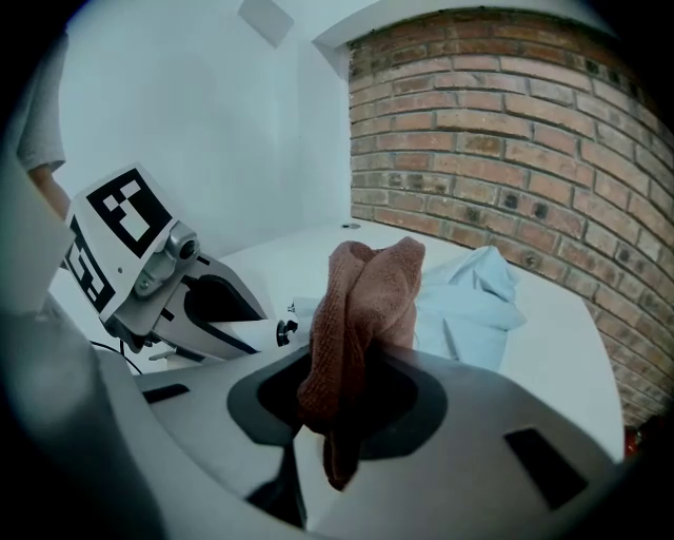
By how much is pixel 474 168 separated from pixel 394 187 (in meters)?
0.233

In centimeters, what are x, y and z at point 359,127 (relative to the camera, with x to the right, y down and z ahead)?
(6.8, -47.4, 44.4)

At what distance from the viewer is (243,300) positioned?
152 millimetres

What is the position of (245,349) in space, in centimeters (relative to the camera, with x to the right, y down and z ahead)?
(-8.5, 7.6, 12.3)

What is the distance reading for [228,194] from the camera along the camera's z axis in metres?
0.350

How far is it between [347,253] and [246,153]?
0.449 m

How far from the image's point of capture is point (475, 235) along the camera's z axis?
1.113ft

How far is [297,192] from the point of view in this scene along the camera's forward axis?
1.515 ft

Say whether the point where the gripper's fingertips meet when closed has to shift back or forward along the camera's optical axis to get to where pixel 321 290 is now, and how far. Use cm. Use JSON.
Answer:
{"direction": "forward", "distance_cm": 13.5}

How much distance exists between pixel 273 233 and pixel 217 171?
0.760 ft

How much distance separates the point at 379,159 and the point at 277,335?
1.794 ft

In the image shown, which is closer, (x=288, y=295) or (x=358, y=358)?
(x=358, y=358)

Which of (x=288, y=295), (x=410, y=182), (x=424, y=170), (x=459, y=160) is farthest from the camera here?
(x=410, y=182)

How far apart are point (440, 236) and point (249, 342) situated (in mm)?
494

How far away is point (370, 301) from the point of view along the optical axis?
0.274ft

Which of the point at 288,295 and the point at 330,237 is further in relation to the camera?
the point at 330,237

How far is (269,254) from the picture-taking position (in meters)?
0.354

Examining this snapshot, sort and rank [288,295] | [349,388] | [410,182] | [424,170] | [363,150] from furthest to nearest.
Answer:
1. [363,150]
2. [410,182]
3. [424,170]
4. [288,295]
5. [349,388]

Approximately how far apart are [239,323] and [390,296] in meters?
0.148

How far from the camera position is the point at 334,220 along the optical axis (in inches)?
23.21

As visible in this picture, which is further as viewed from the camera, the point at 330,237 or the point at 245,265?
the point at 330,237

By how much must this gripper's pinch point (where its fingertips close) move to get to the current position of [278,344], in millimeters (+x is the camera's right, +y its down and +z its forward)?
(-47, 17, 22)

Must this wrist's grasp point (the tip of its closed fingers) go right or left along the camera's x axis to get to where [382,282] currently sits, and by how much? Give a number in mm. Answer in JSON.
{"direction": "right", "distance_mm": 31}

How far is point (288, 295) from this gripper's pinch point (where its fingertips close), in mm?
144

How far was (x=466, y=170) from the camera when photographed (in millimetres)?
298

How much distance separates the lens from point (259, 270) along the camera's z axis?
0.296 m

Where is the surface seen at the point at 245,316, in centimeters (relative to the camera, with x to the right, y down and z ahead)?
(-10.0, 5.5, 15.3)
